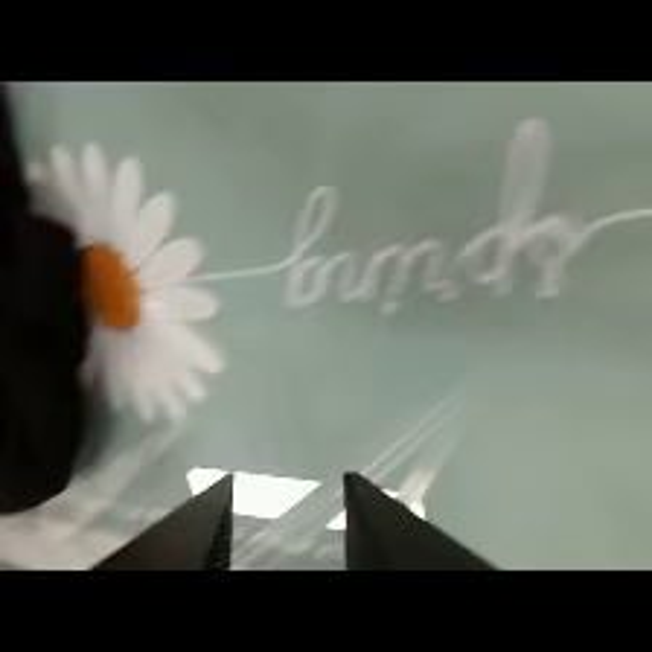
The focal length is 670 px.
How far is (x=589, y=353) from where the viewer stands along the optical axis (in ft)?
0.596

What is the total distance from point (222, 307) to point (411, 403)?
0.084 m

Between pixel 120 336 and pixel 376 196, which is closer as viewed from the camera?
pixel 376 196

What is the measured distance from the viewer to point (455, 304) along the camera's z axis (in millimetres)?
200

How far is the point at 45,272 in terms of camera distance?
30.1cm

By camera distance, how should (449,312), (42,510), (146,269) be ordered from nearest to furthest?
(449,312)
(146,269)
(42,510)

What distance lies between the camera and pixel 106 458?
35.2 cm

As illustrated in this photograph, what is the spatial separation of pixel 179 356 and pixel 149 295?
0.029 metres

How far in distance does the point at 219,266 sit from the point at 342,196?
6.2 centimetres

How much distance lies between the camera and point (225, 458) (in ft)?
0.960

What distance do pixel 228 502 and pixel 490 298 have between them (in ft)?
0.310

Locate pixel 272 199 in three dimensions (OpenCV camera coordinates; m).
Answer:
(-0.004, -0.056, 0.229)

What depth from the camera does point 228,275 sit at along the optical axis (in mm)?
252

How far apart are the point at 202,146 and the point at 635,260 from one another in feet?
0.481

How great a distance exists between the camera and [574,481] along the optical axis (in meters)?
0.197

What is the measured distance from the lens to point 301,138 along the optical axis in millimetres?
214

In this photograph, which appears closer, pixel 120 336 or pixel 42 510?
pixel 120 336

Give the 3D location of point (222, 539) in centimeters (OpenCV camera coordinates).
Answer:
(-1.6, 4.6, 17.3)

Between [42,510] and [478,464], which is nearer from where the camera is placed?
[478,464]

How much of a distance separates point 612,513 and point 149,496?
0.221 m

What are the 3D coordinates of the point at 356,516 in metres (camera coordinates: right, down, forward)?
(0.019, 0.040, 0.172)

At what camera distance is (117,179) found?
27.0cm

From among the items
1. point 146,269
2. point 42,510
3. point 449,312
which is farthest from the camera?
point 42,510
